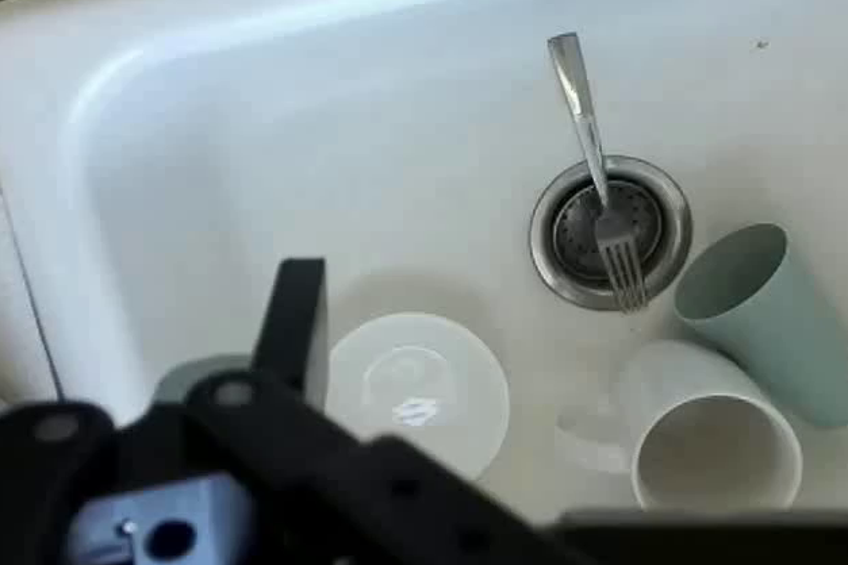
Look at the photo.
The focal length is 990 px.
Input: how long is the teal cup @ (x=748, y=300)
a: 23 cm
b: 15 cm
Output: b
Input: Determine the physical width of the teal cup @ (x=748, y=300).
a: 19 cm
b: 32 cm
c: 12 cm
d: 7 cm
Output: d
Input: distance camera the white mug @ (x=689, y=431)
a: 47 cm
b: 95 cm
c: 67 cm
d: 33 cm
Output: c
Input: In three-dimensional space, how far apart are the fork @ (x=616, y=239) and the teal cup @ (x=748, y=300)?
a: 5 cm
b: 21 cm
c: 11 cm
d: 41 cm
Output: c
